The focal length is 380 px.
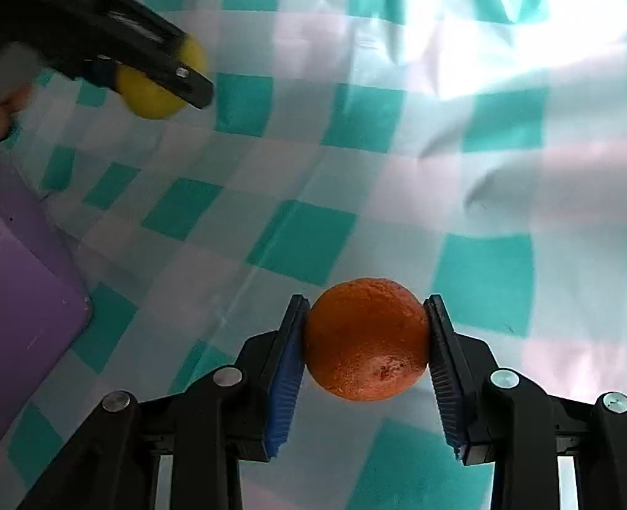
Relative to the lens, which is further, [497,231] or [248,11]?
[248,11]

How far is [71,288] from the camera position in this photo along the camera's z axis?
21.8 centimetres

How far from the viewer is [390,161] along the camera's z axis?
9.95 inches

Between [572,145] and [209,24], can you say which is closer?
[572,145]

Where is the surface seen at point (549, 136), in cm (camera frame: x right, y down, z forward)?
(13.5, -6.7, 17.9)

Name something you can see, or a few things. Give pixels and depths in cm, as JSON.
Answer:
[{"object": "teal-and-white checked tablecloth", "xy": [548, 174], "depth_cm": 17.3}, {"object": "orange", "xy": [367, 339], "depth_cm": 9.9}]

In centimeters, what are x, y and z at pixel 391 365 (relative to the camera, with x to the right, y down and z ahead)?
(2.0, 3.0, 9.8)

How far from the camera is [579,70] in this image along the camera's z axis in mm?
174

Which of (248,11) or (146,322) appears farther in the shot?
(248,11)

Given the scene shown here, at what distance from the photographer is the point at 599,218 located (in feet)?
0.46

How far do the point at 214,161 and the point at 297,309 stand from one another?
0.744 ft

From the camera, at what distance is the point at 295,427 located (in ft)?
0.55

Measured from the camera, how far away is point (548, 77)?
19.0cm

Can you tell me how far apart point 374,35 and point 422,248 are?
6.62 inches

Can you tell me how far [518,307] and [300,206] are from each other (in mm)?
150

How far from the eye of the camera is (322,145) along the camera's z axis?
28.1 cm

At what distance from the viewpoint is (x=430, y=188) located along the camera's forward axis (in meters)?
0.23

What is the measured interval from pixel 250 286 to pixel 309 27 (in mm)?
202
